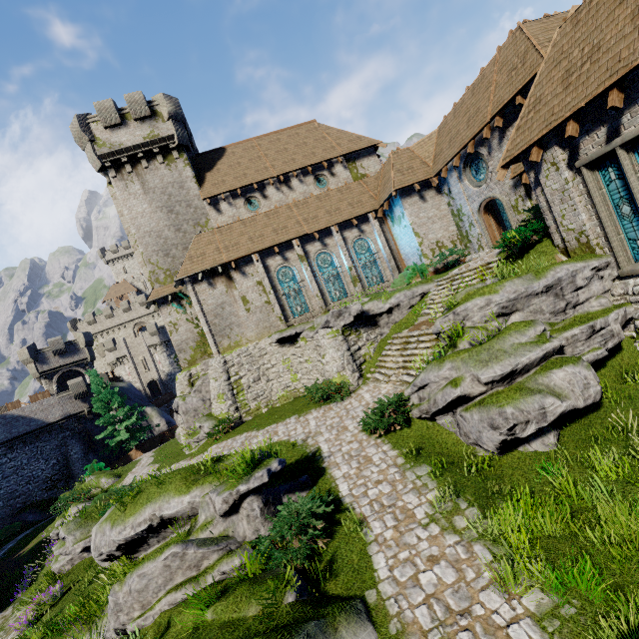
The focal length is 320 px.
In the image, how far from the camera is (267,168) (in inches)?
1027

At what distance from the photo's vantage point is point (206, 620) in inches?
229

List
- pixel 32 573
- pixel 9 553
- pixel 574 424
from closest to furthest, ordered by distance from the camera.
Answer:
1. pixel 574 424
2. pixel 32 573
3. pixel 9 553

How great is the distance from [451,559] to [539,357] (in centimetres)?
527

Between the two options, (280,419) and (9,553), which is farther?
(9,553)

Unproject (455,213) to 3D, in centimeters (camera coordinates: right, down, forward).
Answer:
(894, -697, 2095)

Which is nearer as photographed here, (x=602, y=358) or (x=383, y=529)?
(x=383, y=529)

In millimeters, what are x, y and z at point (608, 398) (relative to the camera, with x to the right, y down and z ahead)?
(7965, 2187, 8805)

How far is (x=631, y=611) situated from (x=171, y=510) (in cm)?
1039

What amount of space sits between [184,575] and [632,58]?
1646 centimetres

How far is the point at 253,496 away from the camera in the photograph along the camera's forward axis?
8156mm

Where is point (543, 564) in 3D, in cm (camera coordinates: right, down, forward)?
(341, 373, 486)

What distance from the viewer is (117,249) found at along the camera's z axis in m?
67.8

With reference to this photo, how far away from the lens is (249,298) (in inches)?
870

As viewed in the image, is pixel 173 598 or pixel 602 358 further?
pixel 602 358

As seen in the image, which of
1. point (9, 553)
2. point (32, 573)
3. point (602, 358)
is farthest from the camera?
point (9, 553)

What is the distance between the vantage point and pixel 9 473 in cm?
3070

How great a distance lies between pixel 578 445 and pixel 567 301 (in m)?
4.65

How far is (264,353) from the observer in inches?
843

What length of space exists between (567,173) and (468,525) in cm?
1115

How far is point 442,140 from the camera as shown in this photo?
20.5 metres

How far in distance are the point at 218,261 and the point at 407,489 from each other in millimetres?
18357

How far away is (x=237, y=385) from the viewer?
68.2 feet
